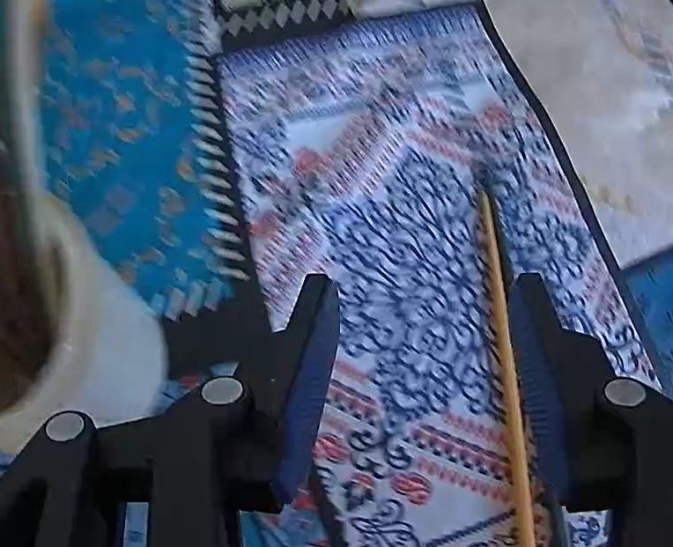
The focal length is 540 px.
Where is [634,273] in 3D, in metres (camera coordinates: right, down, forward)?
(0.152, 0.006, 0.251)

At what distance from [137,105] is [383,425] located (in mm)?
214

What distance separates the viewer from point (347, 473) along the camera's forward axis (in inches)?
8.91

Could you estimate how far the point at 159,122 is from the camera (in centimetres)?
28.1

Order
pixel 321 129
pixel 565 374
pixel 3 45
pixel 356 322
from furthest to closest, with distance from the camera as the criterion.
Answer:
pixel 321 129
pixel 356 322
pixel 3 45
pixel 565 374

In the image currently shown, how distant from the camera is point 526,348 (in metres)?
0.103

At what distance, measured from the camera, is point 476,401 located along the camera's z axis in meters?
0.235

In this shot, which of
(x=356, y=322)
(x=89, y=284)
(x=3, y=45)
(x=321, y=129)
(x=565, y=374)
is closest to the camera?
(x=565, y=374)

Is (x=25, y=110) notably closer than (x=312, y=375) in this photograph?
No

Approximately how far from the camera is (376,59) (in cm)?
29.5

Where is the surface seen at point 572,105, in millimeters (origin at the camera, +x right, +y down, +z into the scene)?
(136, -94, 280)

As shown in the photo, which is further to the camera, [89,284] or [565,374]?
[89,284]

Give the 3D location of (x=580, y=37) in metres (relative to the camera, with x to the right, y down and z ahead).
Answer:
(0.155, -0.148, 0.296)

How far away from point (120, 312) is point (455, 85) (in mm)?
215

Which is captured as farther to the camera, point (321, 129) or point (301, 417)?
point (321, 129)

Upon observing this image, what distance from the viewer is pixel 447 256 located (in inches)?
10.10

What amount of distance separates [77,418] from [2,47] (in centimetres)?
10.5

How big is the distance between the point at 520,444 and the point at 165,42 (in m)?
0.294

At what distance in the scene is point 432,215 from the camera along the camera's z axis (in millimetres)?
264

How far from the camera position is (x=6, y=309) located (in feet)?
0.598

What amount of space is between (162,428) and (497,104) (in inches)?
10.30

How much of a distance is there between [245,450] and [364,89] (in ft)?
0.808

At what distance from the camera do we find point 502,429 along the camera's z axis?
23.0 centimetres
